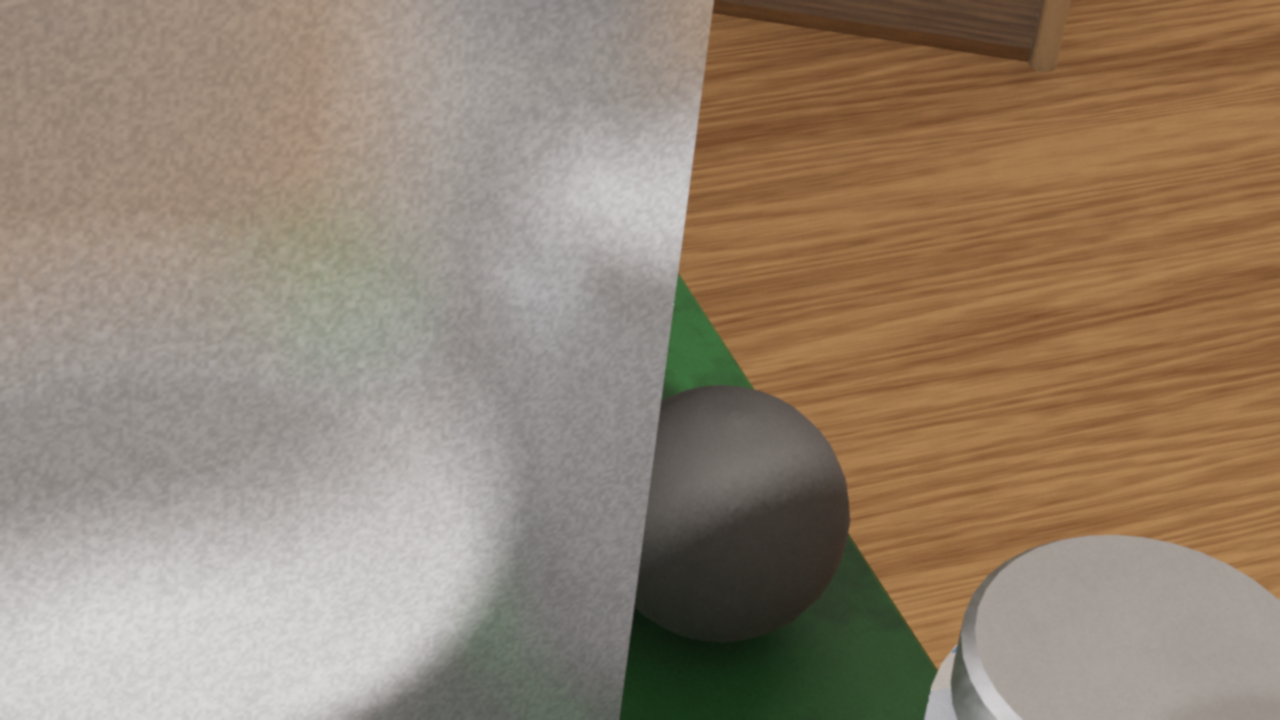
what depth is the ball at x=738, y=515 at
Answer in inches. Just the number.
24
Of point x=282, y=338 and point x=681, y=676, which has the smaller depth?
point x=282, y=338
Work out how far point x=698, y=549 is from the camera's viewpoint. Answer in inches. Just the number.
24
What's the camera depth reading for point x=1055, y=438? Answer in inches. Just the number.
73
